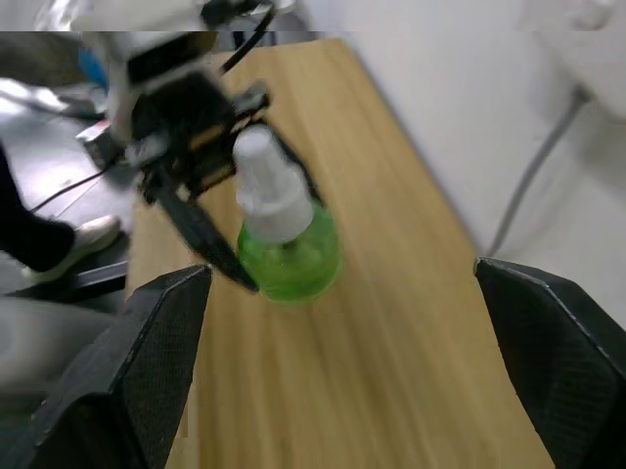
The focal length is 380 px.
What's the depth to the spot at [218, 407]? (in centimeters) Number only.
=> 25.5
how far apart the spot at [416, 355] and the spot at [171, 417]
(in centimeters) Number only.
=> 23.8
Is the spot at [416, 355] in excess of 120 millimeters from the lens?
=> Yes
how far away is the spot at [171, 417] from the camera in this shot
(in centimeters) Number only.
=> 7.6
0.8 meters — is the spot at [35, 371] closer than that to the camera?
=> Yes
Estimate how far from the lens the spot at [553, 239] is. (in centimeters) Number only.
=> 27.4
